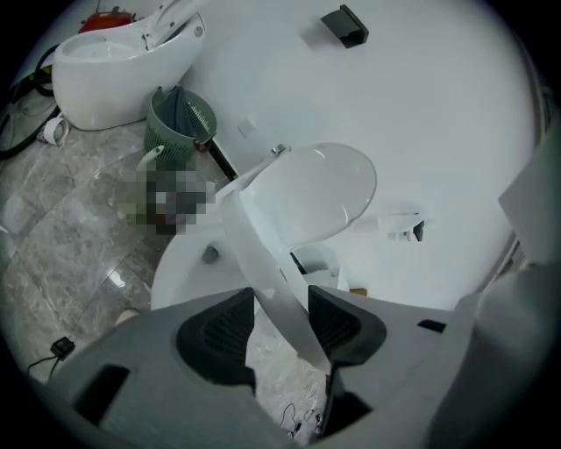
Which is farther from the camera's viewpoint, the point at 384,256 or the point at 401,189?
the point at 384,256

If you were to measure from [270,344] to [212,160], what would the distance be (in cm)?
147.6

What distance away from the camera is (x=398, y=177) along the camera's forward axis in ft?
1.85

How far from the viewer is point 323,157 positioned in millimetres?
372

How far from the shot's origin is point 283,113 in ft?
1.90

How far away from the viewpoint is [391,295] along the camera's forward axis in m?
1.20

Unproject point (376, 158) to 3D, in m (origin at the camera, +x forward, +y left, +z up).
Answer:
(0.558, -0.498, 0.340)

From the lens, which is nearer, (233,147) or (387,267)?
(233,147)

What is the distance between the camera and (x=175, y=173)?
633 millimetres

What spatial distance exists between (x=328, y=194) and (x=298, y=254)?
2.971ft

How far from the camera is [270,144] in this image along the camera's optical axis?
70.7cm

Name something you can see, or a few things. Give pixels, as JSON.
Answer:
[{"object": "bowl", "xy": [189, 262]}]

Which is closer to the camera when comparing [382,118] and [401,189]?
[382,118]

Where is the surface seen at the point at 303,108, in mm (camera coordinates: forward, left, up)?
(533, -116, 576)

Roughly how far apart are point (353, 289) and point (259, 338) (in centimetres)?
112.5

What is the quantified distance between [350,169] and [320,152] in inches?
4.41

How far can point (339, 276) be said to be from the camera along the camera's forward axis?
3.142 feet

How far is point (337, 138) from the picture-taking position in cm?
57.2
